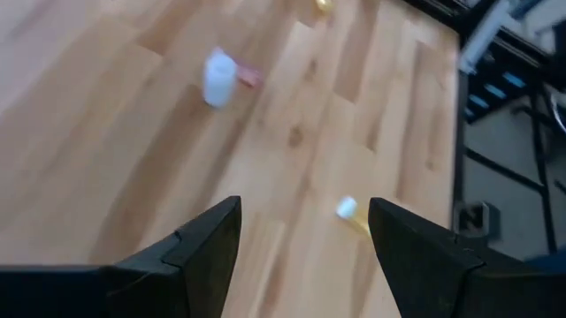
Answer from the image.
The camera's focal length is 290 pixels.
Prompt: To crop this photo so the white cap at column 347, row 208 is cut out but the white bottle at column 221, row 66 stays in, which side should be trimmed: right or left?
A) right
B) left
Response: A

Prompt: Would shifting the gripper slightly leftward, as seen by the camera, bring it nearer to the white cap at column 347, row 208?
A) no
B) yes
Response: A

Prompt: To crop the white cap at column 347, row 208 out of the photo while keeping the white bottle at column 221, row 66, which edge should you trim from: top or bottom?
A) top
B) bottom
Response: B

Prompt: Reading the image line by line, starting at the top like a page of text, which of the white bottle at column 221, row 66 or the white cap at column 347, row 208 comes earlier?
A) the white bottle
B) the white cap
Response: A

